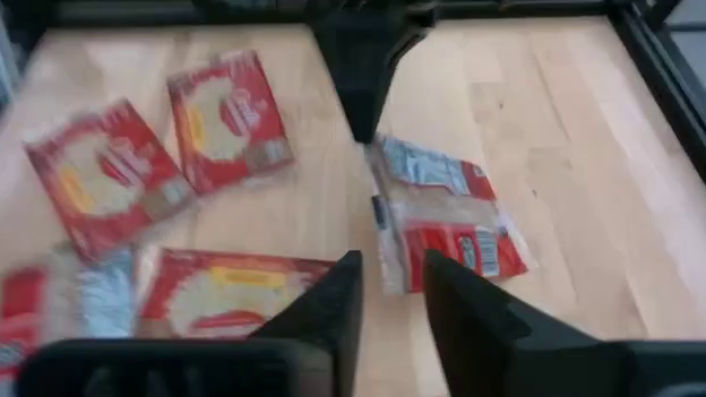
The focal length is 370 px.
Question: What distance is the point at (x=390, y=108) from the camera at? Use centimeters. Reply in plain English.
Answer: The estimated depth of the point at (x=390, y=108) from the camera is 39.9 centimeters.

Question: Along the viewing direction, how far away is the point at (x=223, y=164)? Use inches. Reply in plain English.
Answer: The camera sees the point at (x=223, y=164) at a depth of 13.9 inches.

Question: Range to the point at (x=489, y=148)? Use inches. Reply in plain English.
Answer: The depth of the point at (x=489, y=148) is 14.7 inches.

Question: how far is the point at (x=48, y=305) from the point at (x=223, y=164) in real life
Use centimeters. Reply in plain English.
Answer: Taking depth into account, the point at (x=223, y=164) and the point at (x=48, y=305) are 17.8 centimeters apart.

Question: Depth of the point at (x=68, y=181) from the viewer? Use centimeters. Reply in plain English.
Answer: Along the camera's viewing axis, the point at (x=68, y=181) is 33.9 centimeters out.

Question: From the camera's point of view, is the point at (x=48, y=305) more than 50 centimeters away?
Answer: no

